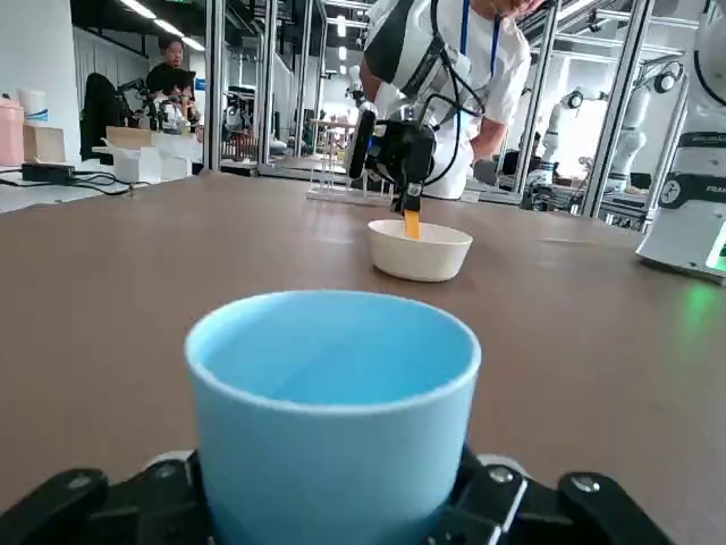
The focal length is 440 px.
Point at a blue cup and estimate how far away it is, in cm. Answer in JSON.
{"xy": [334, 396], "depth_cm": 13.9}
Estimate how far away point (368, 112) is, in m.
0.596
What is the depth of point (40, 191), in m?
0.741
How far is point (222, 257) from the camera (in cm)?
47.6
